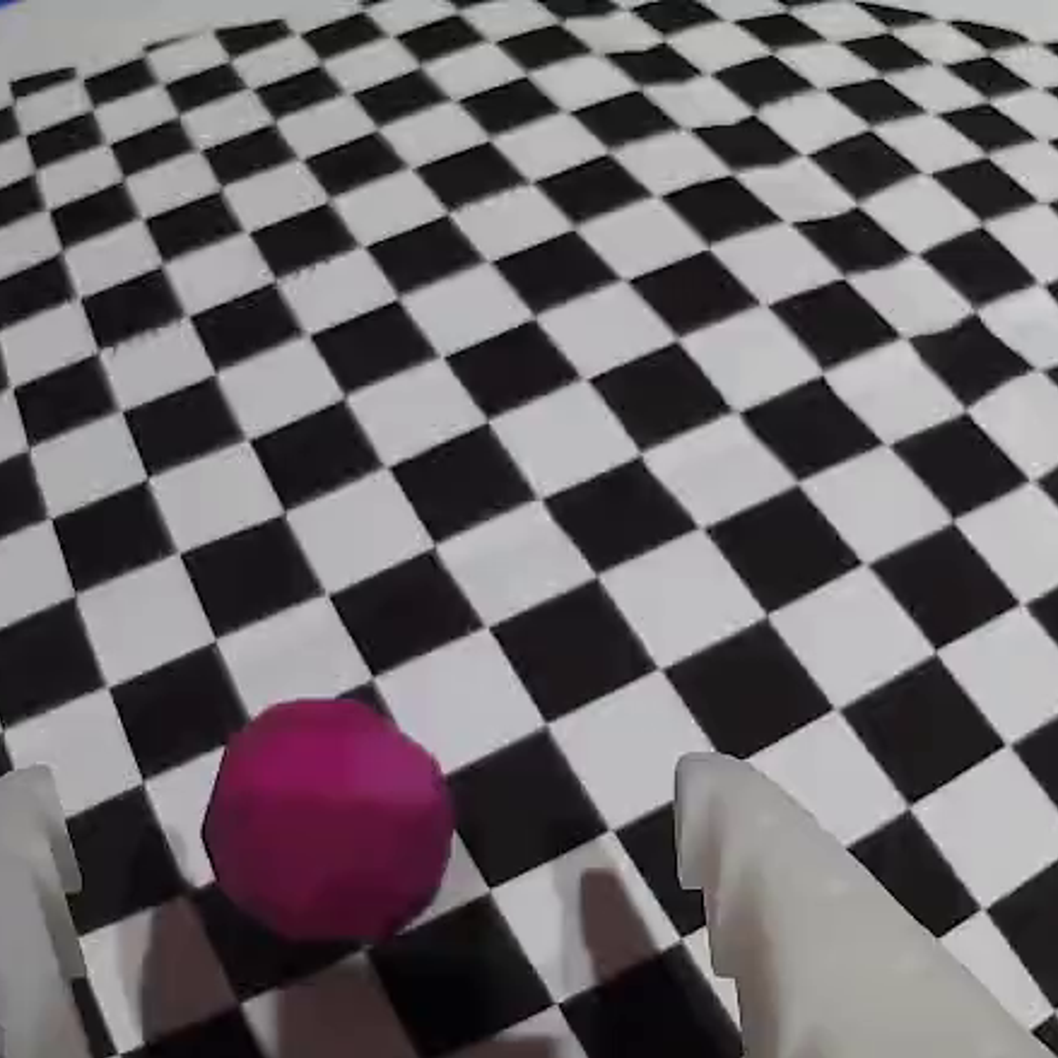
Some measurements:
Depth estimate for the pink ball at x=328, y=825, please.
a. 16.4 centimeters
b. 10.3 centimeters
a
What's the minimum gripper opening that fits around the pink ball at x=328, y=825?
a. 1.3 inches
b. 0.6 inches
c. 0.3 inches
a
